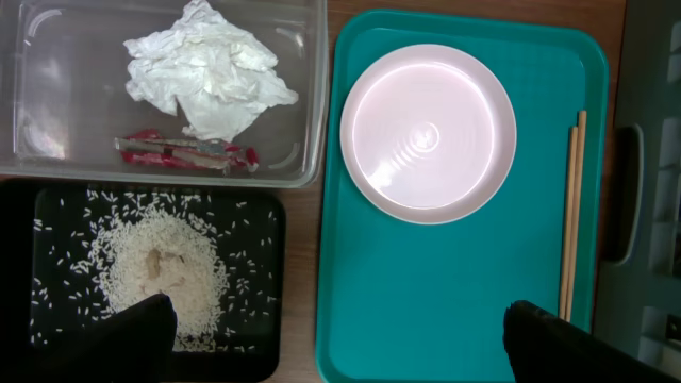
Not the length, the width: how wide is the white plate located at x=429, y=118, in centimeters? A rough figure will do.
19 centimeters

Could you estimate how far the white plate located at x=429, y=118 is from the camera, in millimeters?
377 millimeters

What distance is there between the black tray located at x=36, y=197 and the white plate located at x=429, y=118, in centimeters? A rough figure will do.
42 centimeters

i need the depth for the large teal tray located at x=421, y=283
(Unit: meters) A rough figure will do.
0.38 meters

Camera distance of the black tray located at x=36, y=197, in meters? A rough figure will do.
0.35 meters

